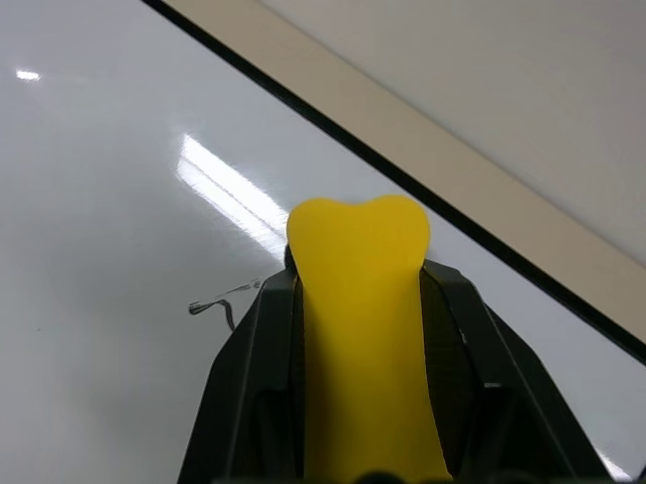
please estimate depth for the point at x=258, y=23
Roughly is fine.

6 in

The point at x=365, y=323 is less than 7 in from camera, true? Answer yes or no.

yes

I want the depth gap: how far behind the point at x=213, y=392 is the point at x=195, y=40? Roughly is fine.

3 in

